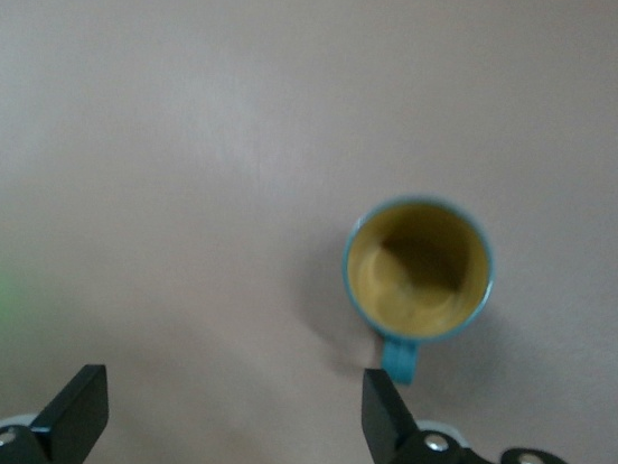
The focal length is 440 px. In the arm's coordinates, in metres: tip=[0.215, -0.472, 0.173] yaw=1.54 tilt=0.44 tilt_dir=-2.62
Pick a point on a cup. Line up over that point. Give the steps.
Cup: pixel (418, 265)
Spot straight below the gripper: (307, 372)
Gap right in the picture ≈ 0.089 m
Gap up in the picture ≈ 0.077 m
Picture right, in the arm's axes = (cos(yaw), sin(yaw)) = (cos(1.54), sin(1.54)) = (0.031, 1.000)
Picture up, in the arm's axes = (-sin(yaw), cos(yaw)) = (-1.000, 0.031)
Move = gap right × picture right + gap up × picture up = 0.089 × (0.031, 1.000) + 0.077 × (-1.000, 0.031) = (-0.074, 0.091) m
Goal = tip + move = (0.215, -0.472) + (-0.074, 0.091) = (0.141, -0.381) m
Length of the move = √((-0.074)² + 0.091²) = 0.117 m
Lined up to begin with (within 0.02 m)? 0.117 ≥ 0.02, so no
